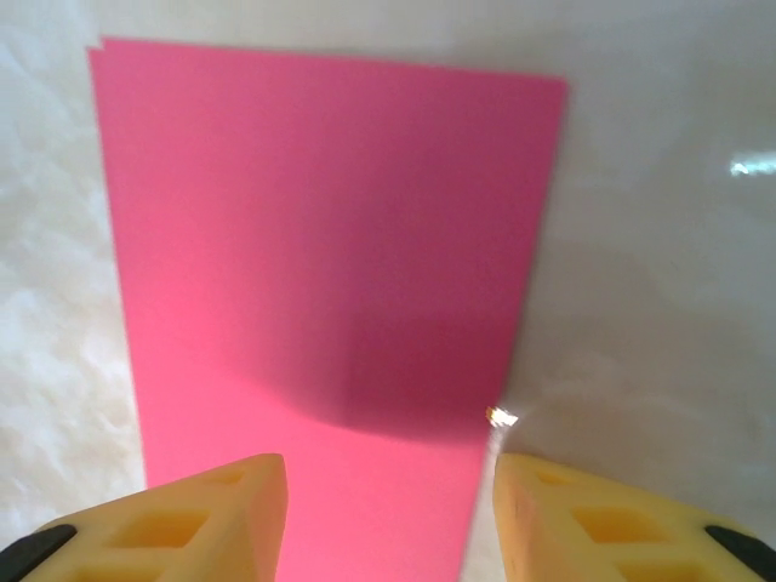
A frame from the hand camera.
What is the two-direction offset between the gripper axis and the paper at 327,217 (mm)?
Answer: 12 millimeters left and 46 millimeters up
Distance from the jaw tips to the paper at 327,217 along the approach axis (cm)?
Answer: 1.9 centimeters
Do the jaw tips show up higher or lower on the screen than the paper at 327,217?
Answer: lower
